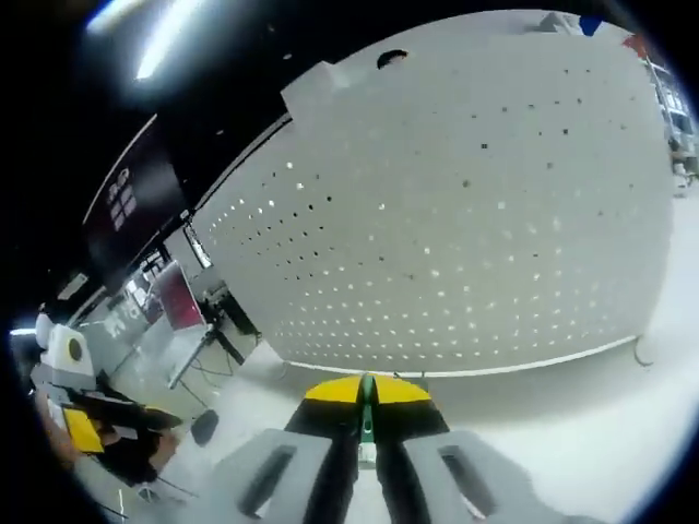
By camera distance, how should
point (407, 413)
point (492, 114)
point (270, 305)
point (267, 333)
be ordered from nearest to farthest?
point (407, 413), point (492, 114), point (270, 305), point (267, 333)

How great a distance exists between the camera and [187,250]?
3.874 meters

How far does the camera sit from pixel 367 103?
0.158 m

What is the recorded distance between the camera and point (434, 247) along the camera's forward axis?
0.209 metres

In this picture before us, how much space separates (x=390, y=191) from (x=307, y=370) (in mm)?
399

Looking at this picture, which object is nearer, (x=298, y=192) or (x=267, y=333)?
(x=298, y=192)

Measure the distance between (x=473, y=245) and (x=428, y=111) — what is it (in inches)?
4.79

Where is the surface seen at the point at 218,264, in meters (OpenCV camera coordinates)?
(-0.277, -0.006, 0.381)

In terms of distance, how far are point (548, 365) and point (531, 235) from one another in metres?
0.201

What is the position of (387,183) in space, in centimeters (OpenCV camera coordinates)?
(2.1, -7.4, 19.3)

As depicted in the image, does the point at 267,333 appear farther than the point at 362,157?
Yes

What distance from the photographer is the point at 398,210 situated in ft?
0.666

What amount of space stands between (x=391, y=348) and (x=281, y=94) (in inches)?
133.76

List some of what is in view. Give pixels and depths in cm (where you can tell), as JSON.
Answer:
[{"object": "thin green hook assembly", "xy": [368, 419]}, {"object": "perforated plate", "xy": [470, 207], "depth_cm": 17.6}]

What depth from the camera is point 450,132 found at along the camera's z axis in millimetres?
149

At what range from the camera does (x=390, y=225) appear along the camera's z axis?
21.4cm

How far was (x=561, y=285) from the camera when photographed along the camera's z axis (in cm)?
17.0

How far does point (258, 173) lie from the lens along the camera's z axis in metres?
0.237
